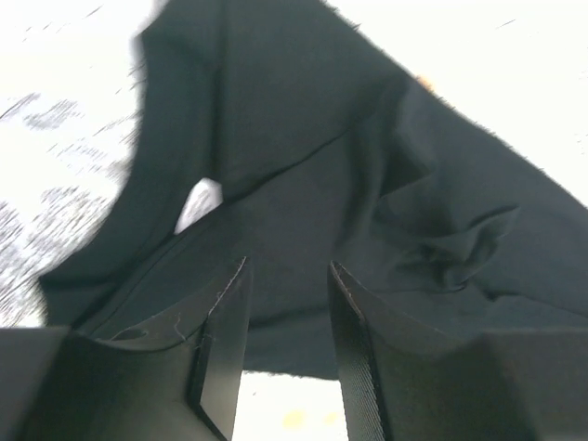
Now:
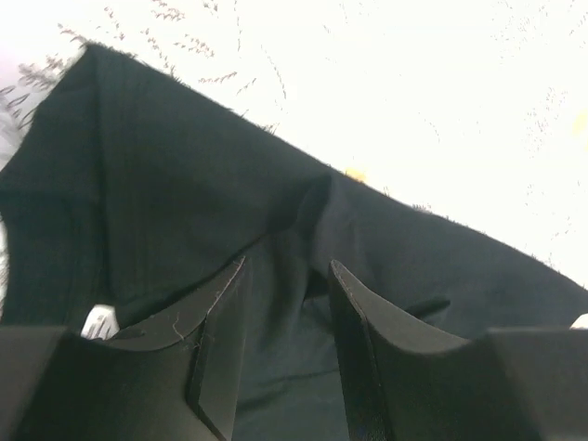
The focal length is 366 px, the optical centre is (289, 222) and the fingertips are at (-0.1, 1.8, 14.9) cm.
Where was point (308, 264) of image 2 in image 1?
[385, 157]
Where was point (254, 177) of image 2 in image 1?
[340, 70]
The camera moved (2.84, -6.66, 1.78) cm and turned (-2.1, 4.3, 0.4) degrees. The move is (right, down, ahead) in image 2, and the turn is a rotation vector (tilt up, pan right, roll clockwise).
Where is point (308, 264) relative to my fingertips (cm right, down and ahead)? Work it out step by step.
Same point in image 1: (385, 157)
Lens distortion: small
Corrected for the turn = (385, 157) rotated by (2.1, -4.3, -0.4) degrees = (356, 144)
Disparity in y = 144 - 264 = -120 px
Pixels from centre = 144 - 222 = -78 px
Depth = (focal length * move down - pixels from centre * move ahead) / disparity = (366 * (-6.66) - (-78) * 1.78) / (-120) = (-2437.56 - (-138.84)) / (-120) = -2298.72 / (-120) = 19.2 cm
Right of the camera = (x - centre x) * depth / focal length = (308 - 289) * 19.2 / 366 = 1.0 cm
Down from the camera = (y - centre y) * depth / focal length = (264 - 222) * 19.2 / 366 = 2.2 cm
From the fingertips = (right, down, depth) - fingertips = (1.0, 2.2, 19.2) - (-0.1, 1.8, 14.9) = (1.1, 0.4, 4.3) cm
Between the fingers? no
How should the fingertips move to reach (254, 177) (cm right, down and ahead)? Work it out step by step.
Same point in image 1: (340, 70)
Lens distortion: small
Corrected for the turn = (340, 70) rotated by (2.1, -4.3, -0.4) degrees = (312, 55)
Disparity in y = 55 - 177 = -122 px
Pixels from centre = 55 - 222 = -167 px
Depth = (focal length * move down - pixels from centre * move ahead) / disparity = (366 * (-6.66) - (-167) * 1.78) / (-122) = (-2437.56 - (-297.26)) / (-122) = -2140.3 / (-122) = 17.5 cm
Right of the camera = (x - centre x) * depth / focal length = (254 - 289) * 17.5 / 366 = -1.7 cm
Down from the camera = (y - centre y) * depth / focal length = (177 - 222) * 17.5 / 366 = -2.2 cm
From the fingertips = (right, down, depth) - fingertips = (-1.7, -2.2, 17.5) - (-0.1, 1.8, 14.9) = (-1.6, -4.0, 2.6) cm
Between the fingers? no
